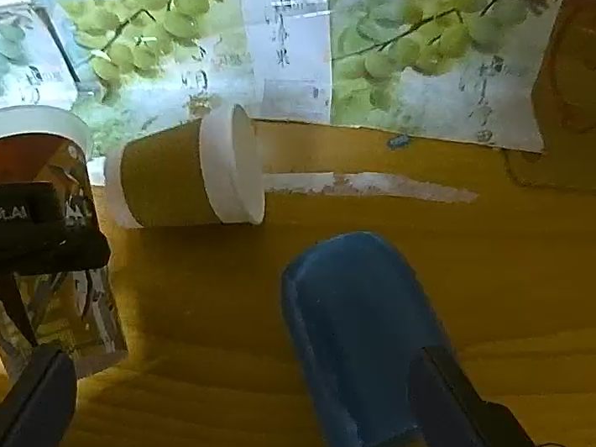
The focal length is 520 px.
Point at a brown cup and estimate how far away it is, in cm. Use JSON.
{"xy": [196, 172], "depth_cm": 27.2}
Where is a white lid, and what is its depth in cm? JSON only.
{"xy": [14, 119], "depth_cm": 20.7}
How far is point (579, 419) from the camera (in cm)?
21.8
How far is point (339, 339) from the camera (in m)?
0.216
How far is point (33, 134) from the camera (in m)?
0.209
